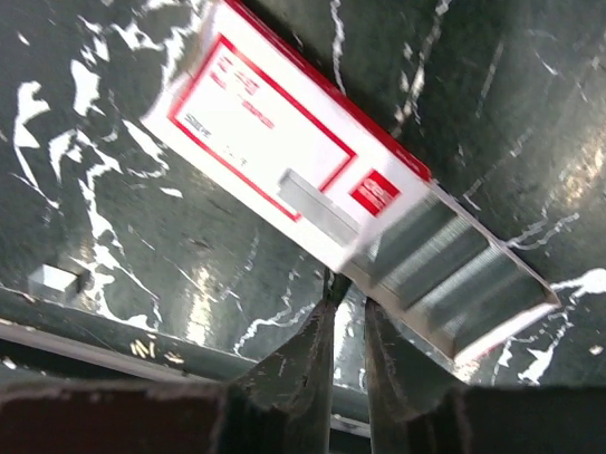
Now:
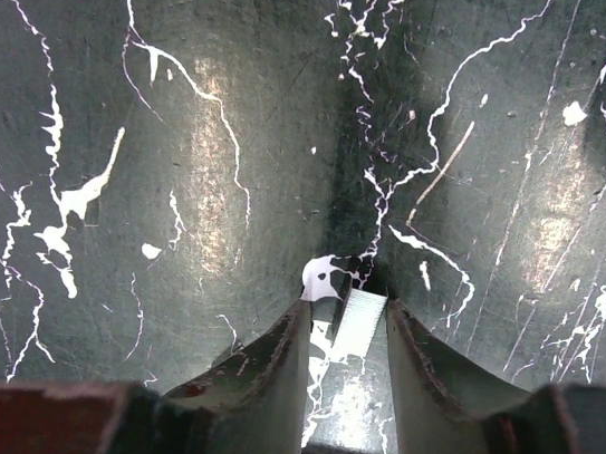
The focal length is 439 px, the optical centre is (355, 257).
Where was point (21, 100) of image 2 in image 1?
out of view
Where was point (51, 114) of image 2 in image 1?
out of view
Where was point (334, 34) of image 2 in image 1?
out of view
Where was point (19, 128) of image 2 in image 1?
out of view
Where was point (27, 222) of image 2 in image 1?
out of view
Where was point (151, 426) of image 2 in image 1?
on the gripper
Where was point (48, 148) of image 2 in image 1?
out of view
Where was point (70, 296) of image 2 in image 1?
out of view
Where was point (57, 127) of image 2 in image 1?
out of view
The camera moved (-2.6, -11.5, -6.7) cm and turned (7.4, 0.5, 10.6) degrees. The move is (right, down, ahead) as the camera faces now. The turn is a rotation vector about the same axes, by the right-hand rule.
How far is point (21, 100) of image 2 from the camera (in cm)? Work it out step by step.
In image 1: out of view, so can't triangulate
Depth ≈ 12.3 cm
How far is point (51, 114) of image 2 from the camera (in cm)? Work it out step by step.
In image 1: out of view, so can't triangulate
Depth ≈ 12.4 cm
